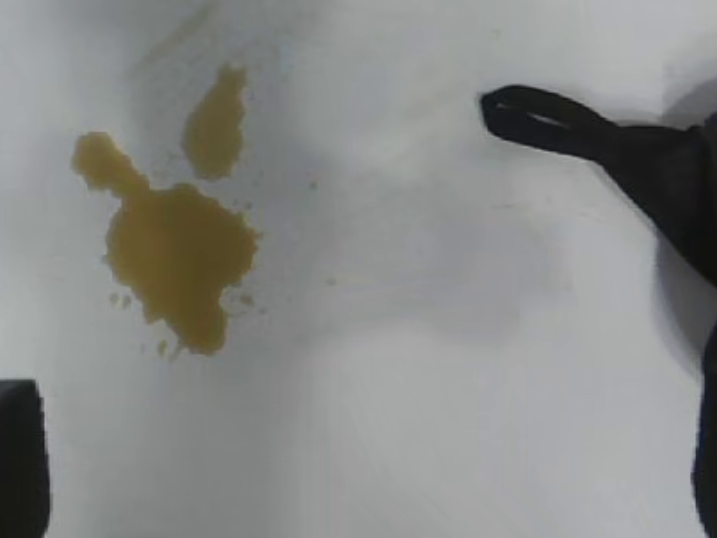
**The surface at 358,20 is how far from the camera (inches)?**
11.9 in

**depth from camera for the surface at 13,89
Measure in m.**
0.345 m

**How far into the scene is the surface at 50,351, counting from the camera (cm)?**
34.0 cm

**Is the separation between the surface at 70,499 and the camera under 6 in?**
no

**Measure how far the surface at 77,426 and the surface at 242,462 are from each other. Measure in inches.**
2.6 in

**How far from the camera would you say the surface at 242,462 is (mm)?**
316 mm

